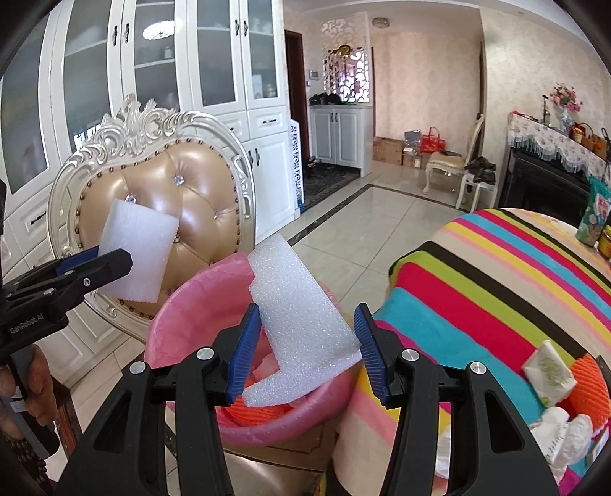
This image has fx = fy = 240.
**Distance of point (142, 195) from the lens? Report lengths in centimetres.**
around 38.8 cm

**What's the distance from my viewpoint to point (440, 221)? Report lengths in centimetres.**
around 203.2 cm

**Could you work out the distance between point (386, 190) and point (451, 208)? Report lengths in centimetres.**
around 81.9 cm

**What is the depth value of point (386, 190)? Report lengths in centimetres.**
around 267.1 cm

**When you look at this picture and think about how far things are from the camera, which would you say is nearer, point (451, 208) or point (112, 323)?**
point (112, 323)

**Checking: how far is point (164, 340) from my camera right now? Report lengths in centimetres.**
around 24.8 cm

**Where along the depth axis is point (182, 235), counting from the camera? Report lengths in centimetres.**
around 47.6 cm

